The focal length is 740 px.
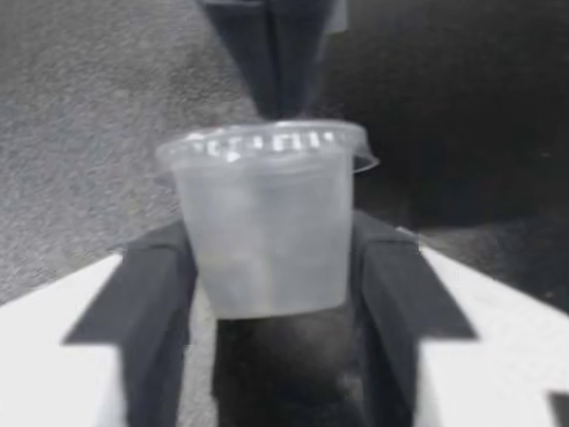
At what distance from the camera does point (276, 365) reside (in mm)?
147

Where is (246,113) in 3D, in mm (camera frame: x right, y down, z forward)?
(-8, -22, 165)

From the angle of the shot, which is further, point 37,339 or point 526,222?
point 526,222

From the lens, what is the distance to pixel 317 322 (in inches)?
5.83

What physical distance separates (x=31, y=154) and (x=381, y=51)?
0.086 meters

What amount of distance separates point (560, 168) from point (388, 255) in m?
0.069

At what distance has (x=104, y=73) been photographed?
7.12 inches

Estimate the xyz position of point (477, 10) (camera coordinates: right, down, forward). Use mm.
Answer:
(43, -46, 169)

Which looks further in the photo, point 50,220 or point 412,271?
point 50,220

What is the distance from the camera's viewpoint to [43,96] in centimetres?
18.3

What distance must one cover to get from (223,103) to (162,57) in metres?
0.023

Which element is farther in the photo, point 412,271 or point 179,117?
point 179,117

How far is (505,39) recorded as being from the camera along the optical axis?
164mm

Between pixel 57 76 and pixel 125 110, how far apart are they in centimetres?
2.3

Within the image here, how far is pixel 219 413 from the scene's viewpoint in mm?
146

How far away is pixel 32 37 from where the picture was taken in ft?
0.628

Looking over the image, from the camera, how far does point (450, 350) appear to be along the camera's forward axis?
70 millimetres

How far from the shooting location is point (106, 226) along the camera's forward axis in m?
0.162

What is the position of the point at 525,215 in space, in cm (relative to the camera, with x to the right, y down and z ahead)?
(4.8, 0.0, 14.9)

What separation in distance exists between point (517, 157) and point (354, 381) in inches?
2.24
